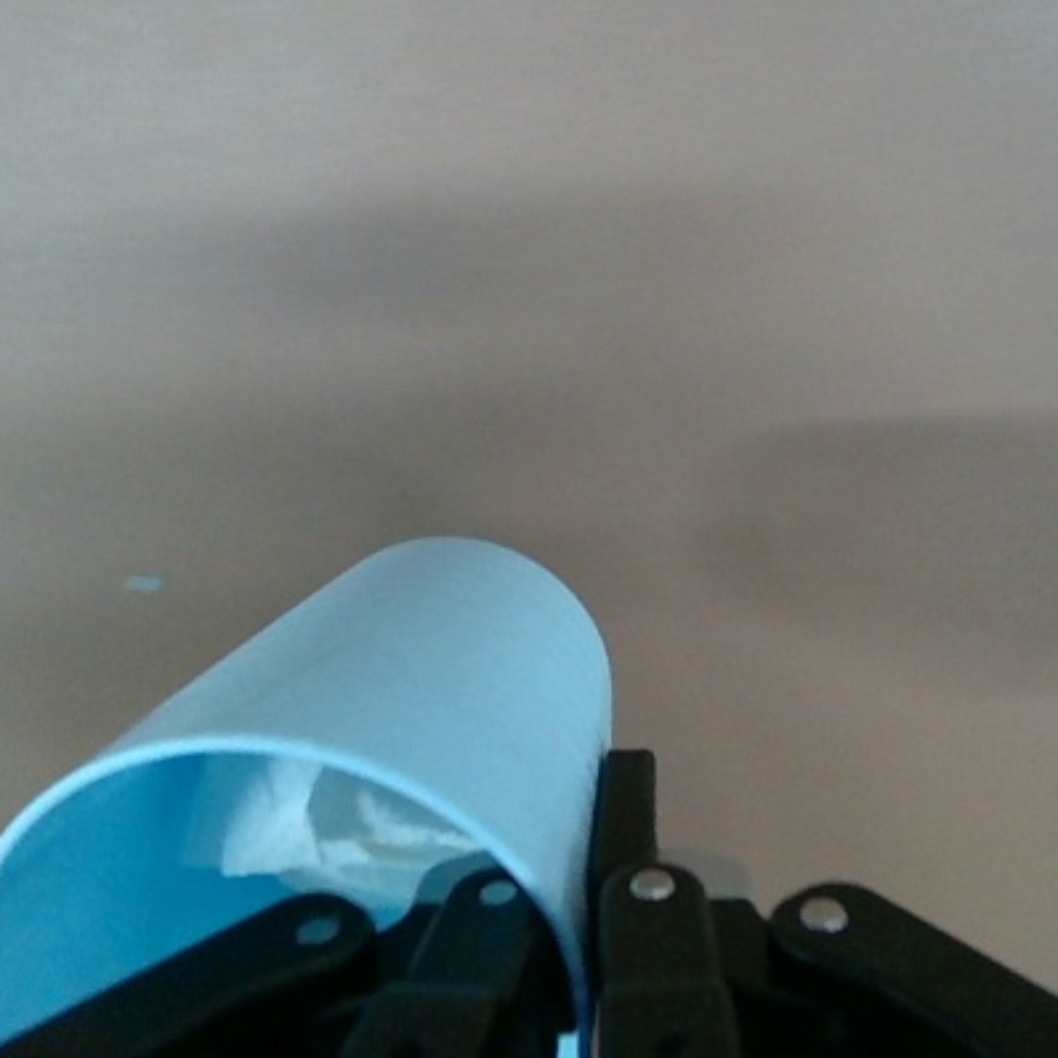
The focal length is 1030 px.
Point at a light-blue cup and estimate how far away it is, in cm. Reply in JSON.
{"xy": [439, 679], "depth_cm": 13.0}
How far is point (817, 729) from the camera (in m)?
0.304
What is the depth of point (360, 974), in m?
0.107
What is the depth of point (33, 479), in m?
0.319
